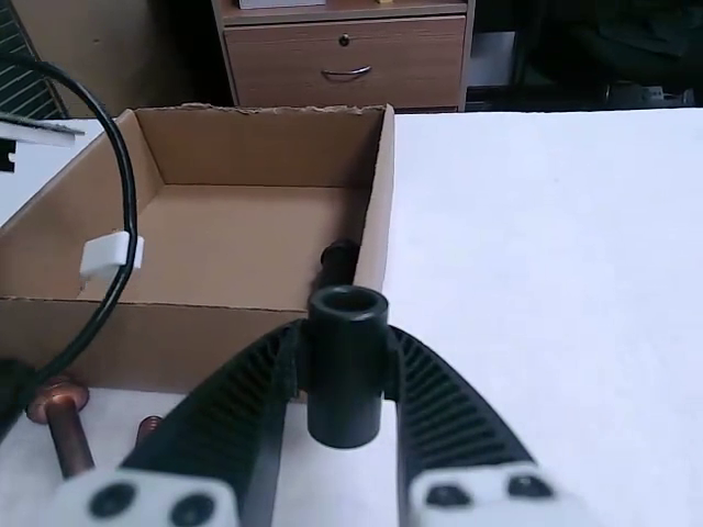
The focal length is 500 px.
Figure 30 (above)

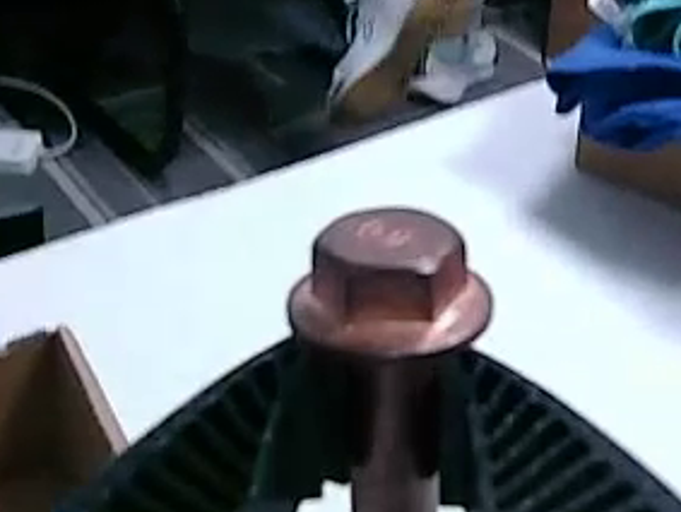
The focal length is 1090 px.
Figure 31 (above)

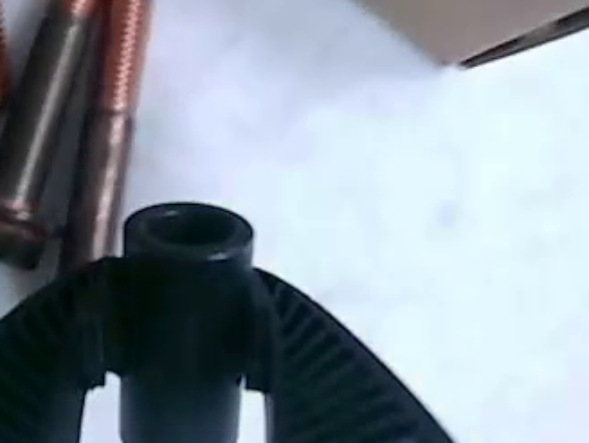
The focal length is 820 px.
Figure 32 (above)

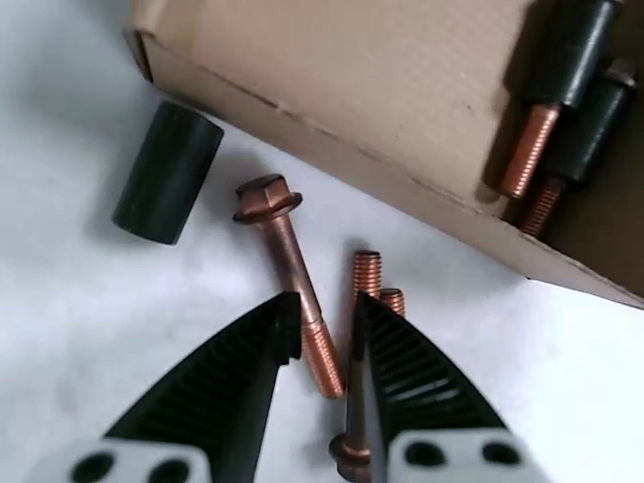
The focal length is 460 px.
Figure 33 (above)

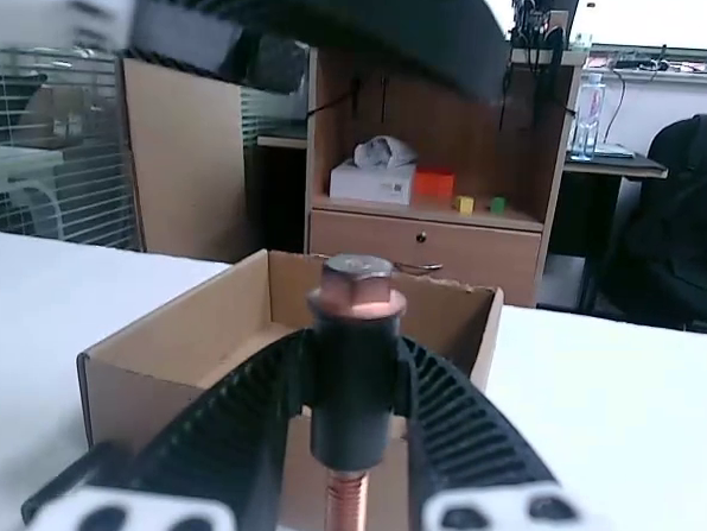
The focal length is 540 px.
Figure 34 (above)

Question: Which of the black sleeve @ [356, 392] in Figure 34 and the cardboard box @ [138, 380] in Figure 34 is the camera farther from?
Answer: the cardboard box

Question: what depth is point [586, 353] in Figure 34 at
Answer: About 12.6 inches from the camera.

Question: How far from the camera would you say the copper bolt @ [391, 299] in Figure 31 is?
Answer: Roughly 4.6 inches.

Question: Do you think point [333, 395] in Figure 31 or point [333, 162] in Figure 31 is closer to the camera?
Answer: Point [333, 395] in Figure 31 is nearer.

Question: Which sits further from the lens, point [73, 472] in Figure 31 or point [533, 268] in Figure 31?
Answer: Point [533, 268] in Figure 31 is the farther one.

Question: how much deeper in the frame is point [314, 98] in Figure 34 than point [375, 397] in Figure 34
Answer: The gap is 31.3 inches.

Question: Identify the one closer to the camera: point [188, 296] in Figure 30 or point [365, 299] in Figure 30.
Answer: Closer: point [365, 299] in Figure 30

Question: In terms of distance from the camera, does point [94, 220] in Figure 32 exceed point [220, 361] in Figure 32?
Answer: Yes.

